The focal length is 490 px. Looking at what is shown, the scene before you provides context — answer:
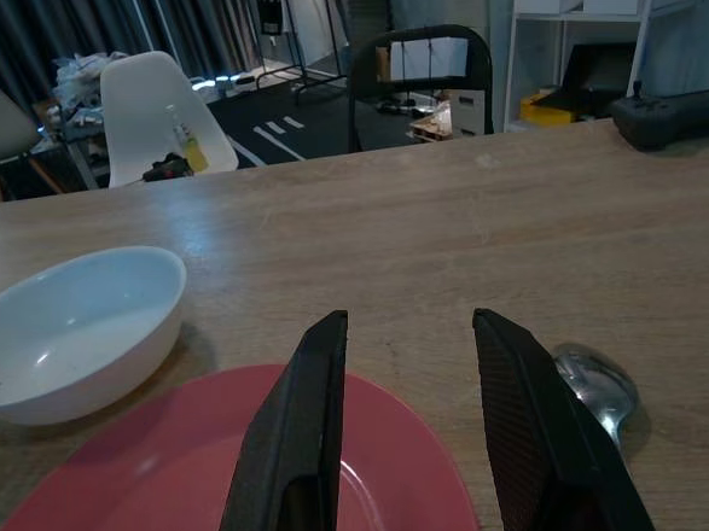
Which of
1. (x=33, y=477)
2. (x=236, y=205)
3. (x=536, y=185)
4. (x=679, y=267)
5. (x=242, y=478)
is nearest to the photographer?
(x=242, y=478)

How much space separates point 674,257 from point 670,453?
0.166m

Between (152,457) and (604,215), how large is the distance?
1.206 feet

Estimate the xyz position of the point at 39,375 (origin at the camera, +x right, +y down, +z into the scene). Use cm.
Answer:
(-21.1, 7.4, 33.2)

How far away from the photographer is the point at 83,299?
0.374 metres

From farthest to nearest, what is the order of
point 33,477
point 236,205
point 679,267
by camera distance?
point 236,205, point 679,267, point 33,477

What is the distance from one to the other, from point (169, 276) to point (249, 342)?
76 mm

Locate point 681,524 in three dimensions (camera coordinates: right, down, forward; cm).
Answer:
(12.8, 10.1, 19.4)

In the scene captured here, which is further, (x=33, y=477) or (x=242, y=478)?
(x=33, y=477)

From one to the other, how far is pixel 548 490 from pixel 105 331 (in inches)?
14.22

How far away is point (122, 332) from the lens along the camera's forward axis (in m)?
0.356

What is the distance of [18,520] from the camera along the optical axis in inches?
9.02

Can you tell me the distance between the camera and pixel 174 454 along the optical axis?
258 millimetres

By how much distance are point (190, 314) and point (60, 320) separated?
0.091 meters

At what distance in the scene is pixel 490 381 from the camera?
0.312 ft

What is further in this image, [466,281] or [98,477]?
[466,281]

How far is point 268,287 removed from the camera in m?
0.392

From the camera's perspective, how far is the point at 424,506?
207 mm

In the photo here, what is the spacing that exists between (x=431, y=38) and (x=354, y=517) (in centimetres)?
131.3

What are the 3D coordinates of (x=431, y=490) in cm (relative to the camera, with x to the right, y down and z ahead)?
(3.3, 9.6, 21.0)

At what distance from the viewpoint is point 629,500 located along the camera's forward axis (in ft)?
0.205

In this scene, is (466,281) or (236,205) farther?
(236,205)

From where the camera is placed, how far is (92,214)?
1.980 feet
